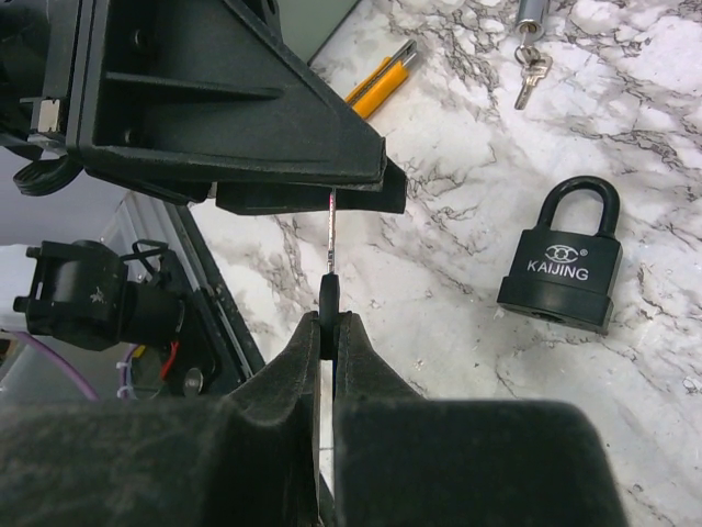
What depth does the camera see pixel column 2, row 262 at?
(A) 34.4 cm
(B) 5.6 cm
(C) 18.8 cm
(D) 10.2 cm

A

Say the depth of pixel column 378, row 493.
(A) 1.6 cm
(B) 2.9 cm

B

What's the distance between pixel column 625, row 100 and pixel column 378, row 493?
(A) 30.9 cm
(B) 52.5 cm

A

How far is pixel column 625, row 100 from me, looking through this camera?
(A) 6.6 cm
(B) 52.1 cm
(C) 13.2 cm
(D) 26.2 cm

D

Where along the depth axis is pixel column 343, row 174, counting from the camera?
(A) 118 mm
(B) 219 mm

A

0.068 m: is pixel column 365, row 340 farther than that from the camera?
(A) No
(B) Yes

B

